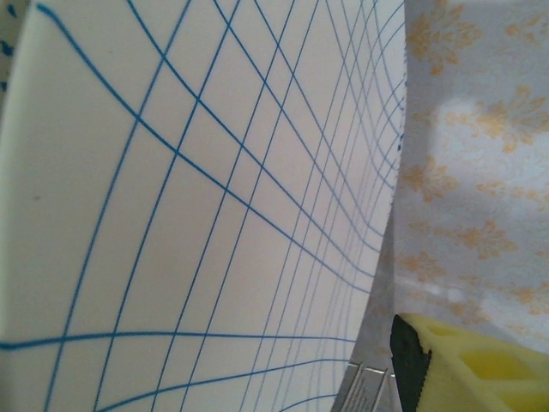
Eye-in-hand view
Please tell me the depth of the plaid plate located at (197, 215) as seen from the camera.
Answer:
about 10.5 centimeters
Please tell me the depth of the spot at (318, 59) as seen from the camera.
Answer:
about 14.3 centimeters
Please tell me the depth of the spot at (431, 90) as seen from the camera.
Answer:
about 28.9 centimeters
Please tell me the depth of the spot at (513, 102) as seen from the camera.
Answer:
about 26.2 centimeters
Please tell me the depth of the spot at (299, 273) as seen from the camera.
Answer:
about 17.1 centimeters
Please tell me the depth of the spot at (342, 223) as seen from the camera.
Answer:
about 20.3 centimeters
